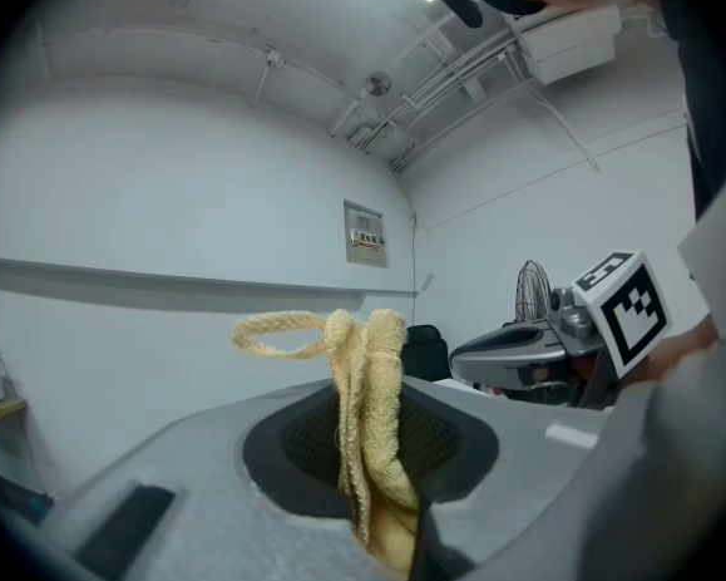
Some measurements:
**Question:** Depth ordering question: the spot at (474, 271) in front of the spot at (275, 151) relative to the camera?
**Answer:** No

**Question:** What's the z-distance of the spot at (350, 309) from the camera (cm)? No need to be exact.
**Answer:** 148 cm

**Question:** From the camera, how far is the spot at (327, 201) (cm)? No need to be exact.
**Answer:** 136 cm

